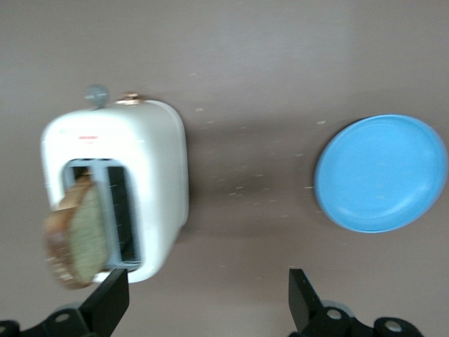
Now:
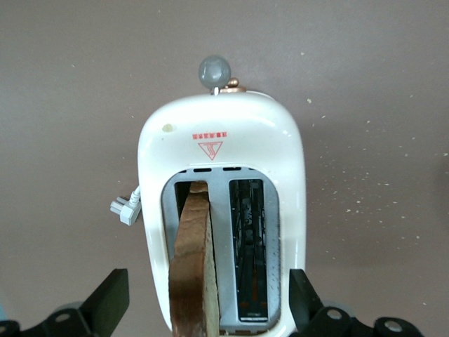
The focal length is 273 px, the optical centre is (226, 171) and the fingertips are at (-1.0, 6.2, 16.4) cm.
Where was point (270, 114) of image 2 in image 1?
[129, 125]
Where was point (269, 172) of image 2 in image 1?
[128, 163]
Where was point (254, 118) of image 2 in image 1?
[116, 127]
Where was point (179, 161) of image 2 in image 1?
[68, 153]
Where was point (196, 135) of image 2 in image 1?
[77, 137]
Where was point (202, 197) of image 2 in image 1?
[89, 177]
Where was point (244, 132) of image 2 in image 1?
[110, 136]
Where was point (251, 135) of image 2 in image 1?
[114, 139]
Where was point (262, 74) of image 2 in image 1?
[162, 87]
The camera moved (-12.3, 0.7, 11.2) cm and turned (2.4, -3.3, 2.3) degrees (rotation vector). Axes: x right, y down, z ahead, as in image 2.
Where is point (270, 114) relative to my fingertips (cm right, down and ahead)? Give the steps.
In image 1: (129, 125)
Lens distortion: small
Without the rotation = (129, 125) rotated by (-2.4, 3.3, -2.3) degrees = (145, 141)
Disparity in x = 145 - 270 = -125 px
Pixels from centre = 145 - 226 = -81 px
Depth = (focal length * move right - pixels from centre * move ahead) / disparity = (273 * (-12.3) - (-81) * 11.2) / (-125) = (-3357.9 - (-907.2)) / (-125) = -2450.7 / (-125) = 19.6 cm
Right of the camera = (x - centre x) * depth / focal length = (270 - 226) * 19.6 / 273 = 3.2 cm
Down from the camera = (y - centre y) * depth / focal length = (114 - 171) * 19.6 / 273 = -4.1 cm
From the fingertips = (right, down, depth) - fingertips = (3.2, -4.1, 19.6) - (-1.0, 6.2, 16.4) = (4.2, -10.3, 3.2) cm
Would the fingertips close on that exact spot? no
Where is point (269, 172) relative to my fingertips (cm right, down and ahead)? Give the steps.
In image 1: (128, 163)
Lens distortion: small
Without the rotation = (128, 163) rotated by (-2.4, 3.3, -2.3) degrees = (145, 178)
Disparity in x = 145 - 269 = -124 px
Pixels from centre = 145 - 226 = -81 px
Depth = (focal length * move right - pixels from centre * move ahead) / disparity = (273 * (-12.3) - (-81) * 11.2) / (-124) = (-3357.9 - (-907.2)) / (-124) = -2450.7 / (-124) = 19.8 cm
Right of the camera = (x - centre x) * depth / focal length = (269 - 226) * 19.8 / 273 = 3.1 cm
Down from the camera = (y - centre y) * depth / focal length = (172 - 171) * 19.8 / 273 = 0.1 cm
From the fingertips = (right, down, depth) - fingertips = (3.1, 0.1, 19.8) - (-1.0, 6.2, 16.4) = (4.1, -6.1, 3.4) cm
Would the fingertips close on that exact spot? no
